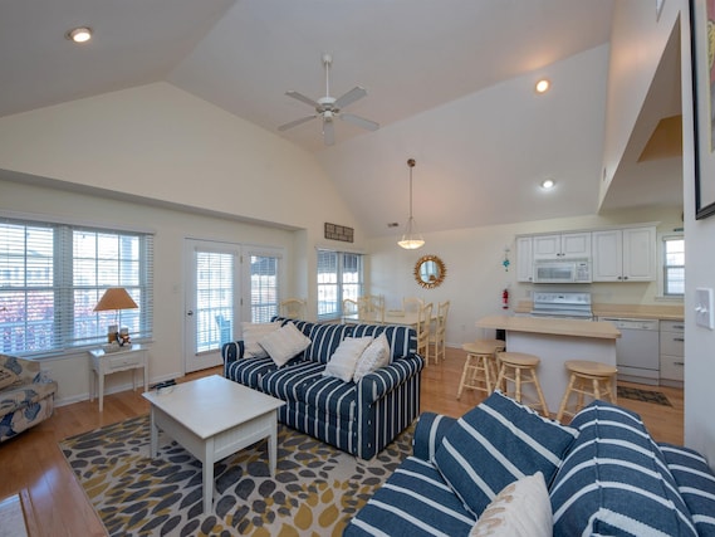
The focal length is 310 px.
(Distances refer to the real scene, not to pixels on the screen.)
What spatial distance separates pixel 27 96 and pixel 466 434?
158 inches

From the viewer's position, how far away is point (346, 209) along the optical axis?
21.6 feet

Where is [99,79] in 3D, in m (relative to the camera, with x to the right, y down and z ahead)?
(-2.35, -1.72, 2.79)

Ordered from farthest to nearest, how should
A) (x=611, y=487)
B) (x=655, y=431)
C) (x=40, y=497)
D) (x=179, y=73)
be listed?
1. (x=179, y=73)
2. (x=655, y=431)
3. (x=40, y=497)
4. (x=611, y=487)

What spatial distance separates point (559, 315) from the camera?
472 cm

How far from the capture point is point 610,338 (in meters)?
2.76

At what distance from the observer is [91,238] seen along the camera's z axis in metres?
3.55

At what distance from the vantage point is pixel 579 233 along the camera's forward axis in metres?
4.73

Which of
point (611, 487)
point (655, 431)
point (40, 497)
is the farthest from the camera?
point (655, 431)

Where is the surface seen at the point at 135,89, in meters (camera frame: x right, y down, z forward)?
(-2.47, -1.98, 3.40)

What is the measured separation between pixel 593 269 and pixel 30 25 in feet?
20.6

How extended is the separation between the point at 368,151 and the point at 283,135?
141 centimetres

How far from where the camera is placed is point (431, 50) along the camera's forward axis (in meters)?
3.10

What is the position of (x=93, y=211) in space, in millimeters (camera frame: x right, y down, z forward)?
(-3043, -652, 3525)

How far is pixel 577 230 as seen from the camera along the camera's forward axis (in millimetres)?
4757

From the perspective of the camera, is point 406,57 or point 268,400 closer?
point 268,400

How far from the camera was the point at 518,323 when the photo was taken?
3.17 m

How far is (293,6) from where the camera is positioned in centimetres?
257

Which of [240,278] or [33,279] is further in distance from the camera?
[240,278]

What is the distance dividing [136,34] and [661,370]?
643cm

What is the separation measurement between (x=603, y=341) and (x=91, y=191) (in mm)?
5443

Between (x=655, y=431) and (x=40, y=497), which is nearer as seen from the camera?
(x=40, y=497)

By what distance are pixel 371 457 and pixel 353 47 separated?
3.64m
